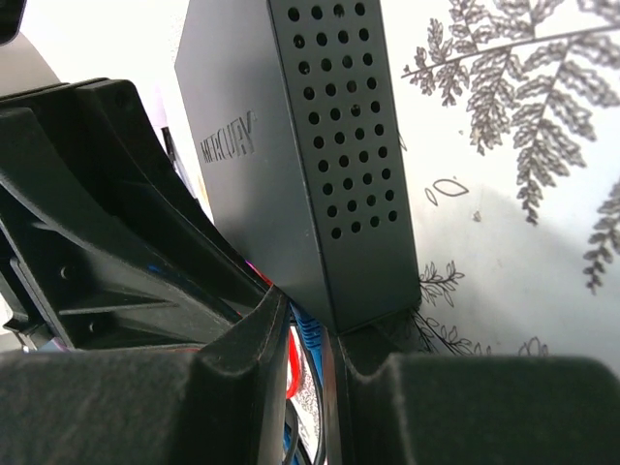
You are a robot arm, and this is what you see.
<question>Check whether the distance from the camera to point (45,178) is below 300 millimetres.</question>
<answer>yes</answer>
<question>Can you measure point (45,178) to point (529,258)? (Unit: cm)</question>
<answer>around 14.4 centimetres</answer>
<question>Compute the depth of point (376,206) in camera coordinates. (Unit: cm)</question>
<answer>around 8.7 centimetres</answer>
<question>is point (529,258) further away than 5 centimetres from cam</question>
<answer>yes</answer>
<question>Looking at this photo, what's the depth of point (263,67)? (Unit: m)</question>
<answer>around 0.083 metres</answer>
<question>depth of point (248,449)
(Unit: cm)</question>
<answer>around 6.0 centimetres</answer>
